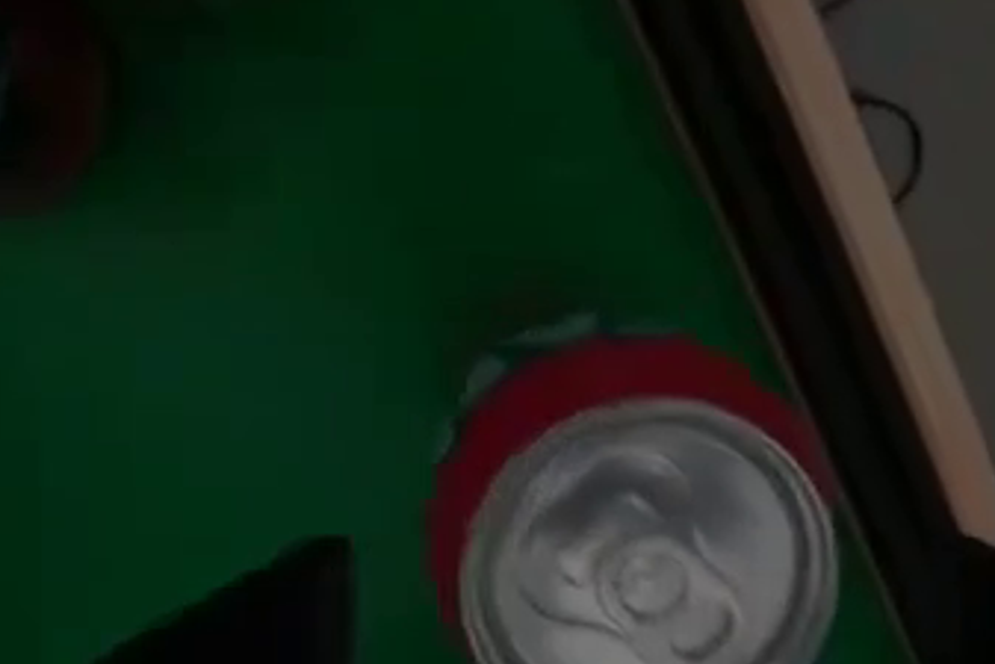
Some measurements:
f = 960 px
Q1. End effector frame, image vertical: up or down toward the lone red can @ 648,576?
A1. Down, in the image.

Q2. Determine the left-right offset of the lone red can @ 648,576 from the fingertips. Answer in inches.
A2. 0.3 inches right or so.

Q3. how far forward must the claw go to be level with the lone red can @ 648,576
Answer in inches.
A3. Approx. 1.1 inches.

